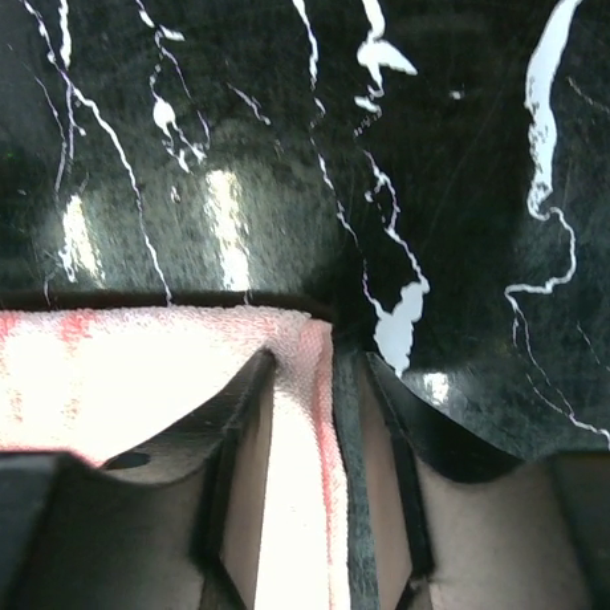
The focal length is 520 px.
How far are the tips of the gripper jaws from the pink towel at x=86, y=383?
A) 7.0 centimeters
B) 3.9 centimeters
A
